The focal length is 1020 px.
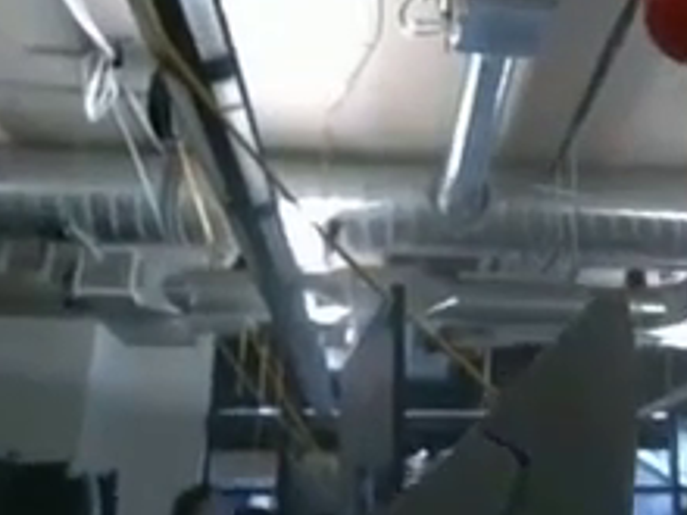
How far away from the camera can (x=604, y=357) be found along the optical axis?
0.085 meters

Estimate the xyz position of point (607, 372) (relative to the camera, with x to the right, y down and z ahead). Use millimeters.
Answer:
(22, 10, 82)

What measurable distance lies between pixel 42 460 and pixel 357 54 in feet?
8.260

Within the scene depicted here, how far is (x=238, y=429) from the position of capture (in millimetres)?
4825

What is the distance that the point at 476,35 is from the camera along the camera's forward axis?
2.682 meters

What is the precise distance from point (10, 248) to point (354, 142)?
1.532m

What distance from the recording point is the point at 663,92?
3672 mm

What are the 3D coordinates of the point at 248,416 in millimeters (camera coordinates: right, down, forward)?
(-392, 705, 4839)

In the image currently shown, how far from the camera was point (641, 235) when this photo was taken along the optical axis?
172.20 inches

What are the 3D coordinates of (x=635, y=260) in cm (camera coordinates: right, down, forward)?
(134.4, 2.4, 455.5)

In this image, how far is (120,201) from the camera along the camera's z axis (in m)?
4.182

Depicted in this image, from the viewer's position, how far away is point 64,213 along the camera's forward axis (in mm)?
4253

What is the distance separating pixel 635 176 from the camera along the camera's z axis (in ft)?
14.218

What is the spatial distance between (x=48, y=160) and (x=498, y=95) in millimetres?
1837

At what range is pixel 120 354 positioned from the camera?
510.3cm
